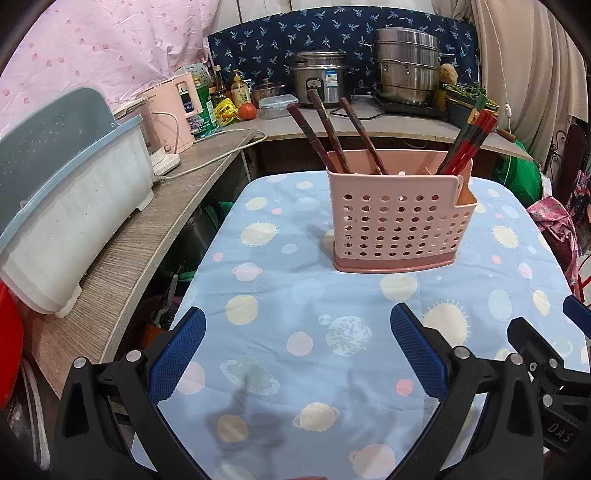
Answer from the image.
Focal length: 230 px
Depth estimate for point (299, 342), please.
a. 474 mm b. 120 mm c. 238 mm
c
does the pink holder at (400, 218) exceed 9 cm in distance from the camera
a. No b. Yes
b
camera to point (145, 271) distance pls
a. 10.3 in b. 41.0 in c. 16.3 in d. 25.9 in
a
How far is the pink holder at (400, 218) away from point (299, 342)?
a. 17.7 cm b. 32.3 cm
a
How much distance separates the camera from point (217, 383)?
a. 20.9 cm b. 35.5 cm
a
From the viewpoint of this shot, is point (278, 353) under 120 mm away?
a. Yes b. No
b
